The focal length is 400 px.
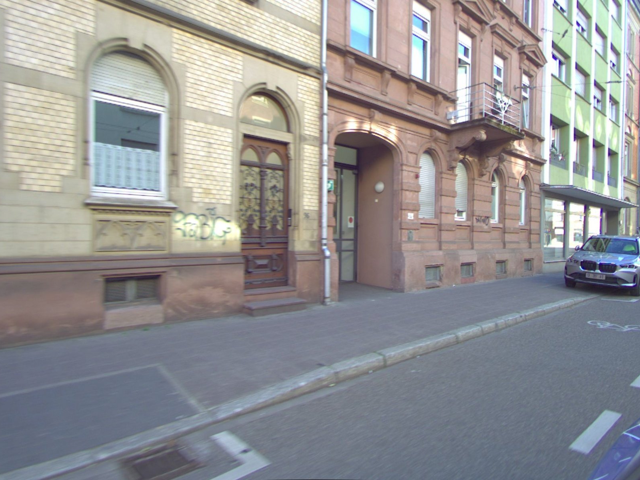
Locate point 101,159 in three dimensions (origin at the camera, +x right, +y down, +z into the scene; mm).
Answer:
(-3176, -1128, 5742)

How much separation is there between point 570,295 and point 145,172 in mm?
9961

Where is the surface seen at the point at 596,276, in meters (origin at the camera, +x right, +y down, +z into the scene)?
(7.76, 0.99, 11.26)

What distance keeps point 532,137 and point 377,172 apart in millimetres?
8126

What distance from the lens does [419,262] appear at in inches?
403

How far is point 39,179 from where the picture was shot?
5033 millimetres

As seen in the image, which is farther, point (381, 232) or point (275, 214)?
point (381, 232)

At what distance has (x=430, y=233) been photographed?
36.1ft

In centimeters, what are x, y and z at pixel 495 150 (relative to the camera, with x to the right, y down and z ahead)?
(536, -265, 1219)

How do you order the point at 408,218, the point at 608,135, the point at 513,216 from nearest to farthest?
the point at 408,218 < the point at 513,216 < the point at 608,135

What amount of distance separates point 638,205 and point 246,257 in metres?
30.2

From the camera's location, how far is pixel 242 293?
6.90 metres

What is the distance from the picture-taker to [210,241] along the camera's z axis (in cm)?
659

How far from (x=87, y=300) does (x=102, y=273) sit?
1.27 feet

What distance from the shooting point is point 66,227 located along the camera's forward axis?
523 cm

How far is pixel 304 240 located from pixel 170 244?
268cm

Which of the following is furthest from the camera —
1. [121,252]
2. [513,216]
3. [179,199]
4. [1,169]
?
[513,216]

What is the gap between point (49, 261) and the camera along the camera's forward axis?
510cm

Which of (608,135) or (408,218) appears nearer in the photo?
(408,218)

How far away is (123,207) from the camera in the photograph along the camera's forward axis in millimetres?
5664

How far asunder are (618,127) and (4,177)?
2785 cm

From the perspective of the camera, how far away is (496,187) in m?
13.2

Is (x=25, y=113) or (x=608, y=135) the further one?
(x=608, y=135)
